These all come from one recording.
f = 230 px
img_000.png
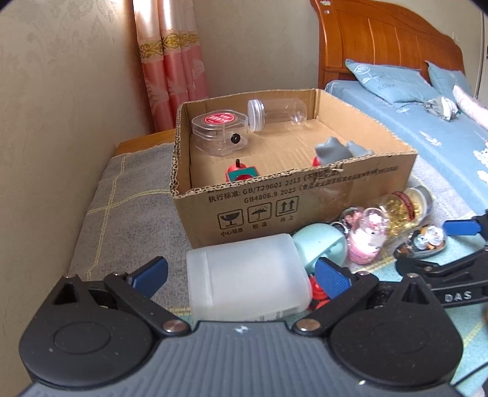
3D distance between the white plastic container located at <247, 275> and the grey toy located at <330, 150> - 152 mm
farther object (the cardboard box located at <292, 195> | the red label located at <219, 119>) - The red label
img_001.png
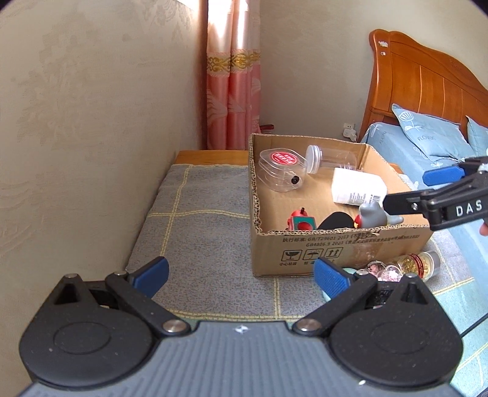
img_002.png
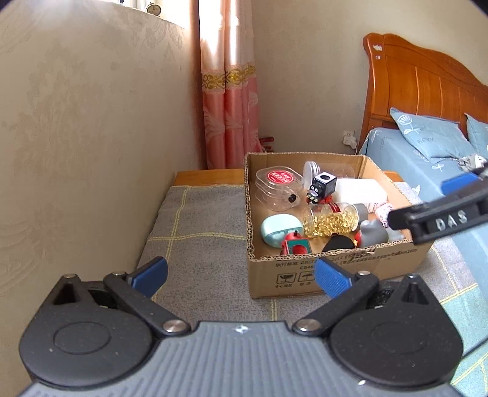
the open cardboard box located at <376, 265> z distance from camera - 232 mm
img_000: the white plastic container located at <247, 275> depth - 154 mm
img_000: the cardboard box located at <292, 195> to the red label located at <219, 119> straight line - 190 mm
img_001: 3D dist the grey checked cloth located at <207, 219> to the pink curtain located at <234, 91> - 503 mm
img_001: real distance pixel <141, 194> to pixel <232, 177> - 166 mm
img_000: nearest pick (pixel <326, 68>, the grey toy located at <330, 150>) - The grey toy located at <330, 150>
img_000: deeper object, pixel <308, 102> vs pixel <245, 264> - Pixel <308, 102>
